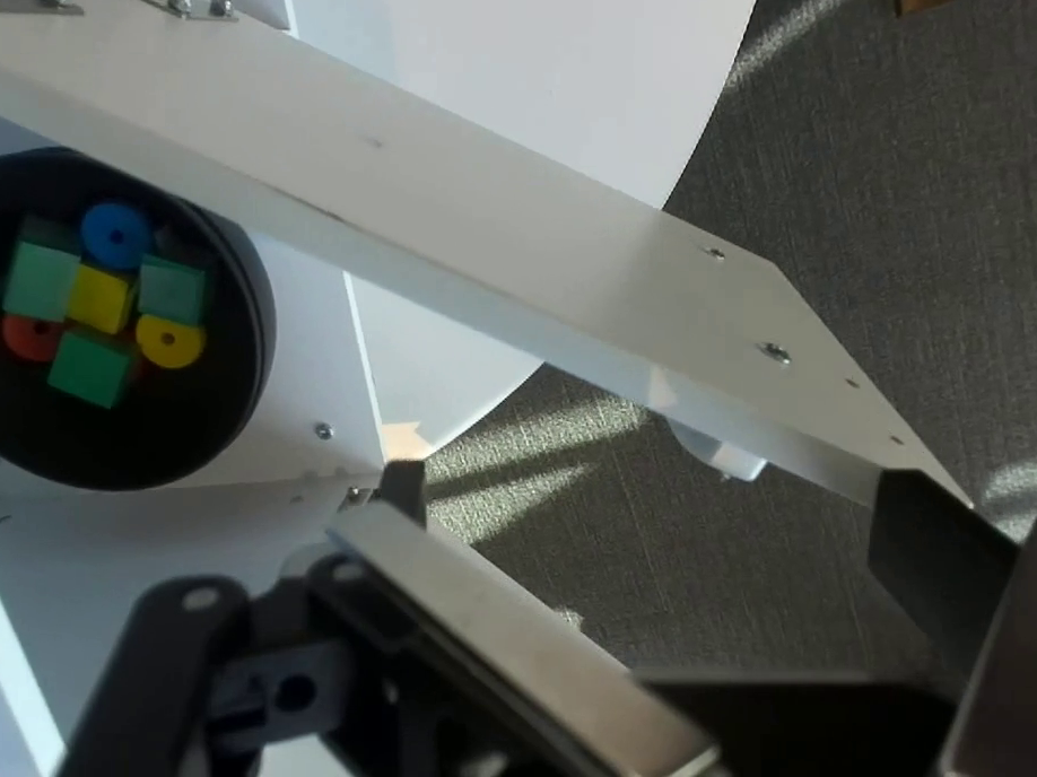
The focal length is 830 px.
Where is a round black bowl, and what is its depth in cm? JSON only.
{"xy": [136, 445], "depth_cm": 43.6}
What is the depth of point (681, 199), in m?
1.22
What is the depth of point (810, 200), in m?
1.20
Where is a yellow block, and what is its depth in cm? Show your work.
Pixel: (101, 298)
Opposite edges: (93, 326), (110, 272)
Span in pixels = sqrt((110 - 93)^2 + (326 - 272)^2) = 57 px
True span: about 3.1 cm
Depth = focal length * true span / span in pixels = 830 * 3.1 / 57 = 45.1 cm
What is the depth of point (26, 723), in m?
0.20
